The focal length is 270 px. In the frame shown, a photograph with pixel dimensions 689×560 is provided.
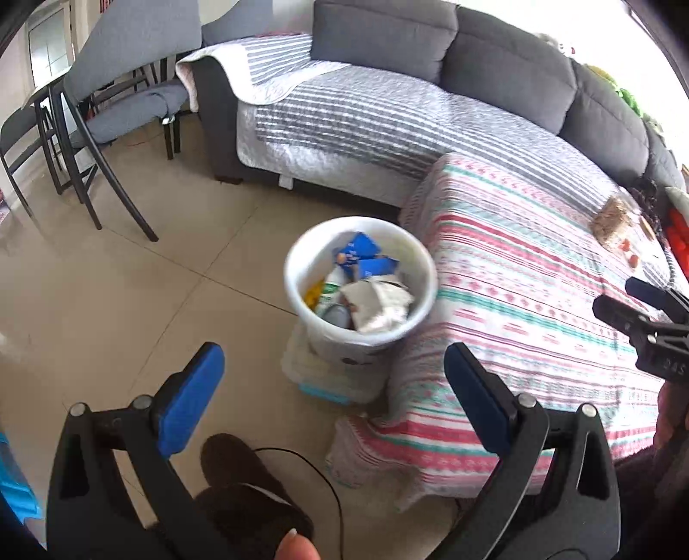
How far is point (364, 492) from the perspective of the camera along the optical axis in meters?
0.398

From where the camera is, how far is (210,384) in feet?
0.293

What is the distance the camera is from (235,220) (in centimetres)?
79.3

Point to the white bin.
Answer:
[302,297]

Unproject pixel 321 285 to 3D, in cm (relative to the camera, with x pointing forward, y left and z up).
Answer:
(39.7, 1.9, -2.2)

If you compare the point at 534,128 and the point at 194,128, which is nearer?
the point at 534,128

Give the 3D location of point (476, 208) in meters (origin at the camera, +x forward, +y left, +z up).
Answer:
(0.394, -0.240, 0.106)

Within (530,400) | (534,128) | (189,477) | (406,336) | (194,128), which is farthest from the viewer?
(194,128)

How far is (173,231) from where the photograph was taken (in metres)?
0.758

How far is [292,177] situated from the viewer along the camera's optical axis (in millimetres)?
748

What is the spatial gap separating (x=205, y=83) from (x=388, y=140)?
1.883ft

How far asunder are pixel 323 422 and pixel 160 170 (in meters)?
1.224

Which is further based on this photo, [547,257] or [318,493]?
[318,493]

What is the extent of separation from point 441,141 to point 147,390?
0.897m

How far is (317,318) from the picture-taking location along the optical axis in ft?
0.915

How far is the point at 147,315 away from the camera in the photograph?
1.878ft

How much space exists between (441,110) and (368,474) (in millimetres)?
798

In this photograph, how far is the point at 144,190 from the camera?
89.6 cm
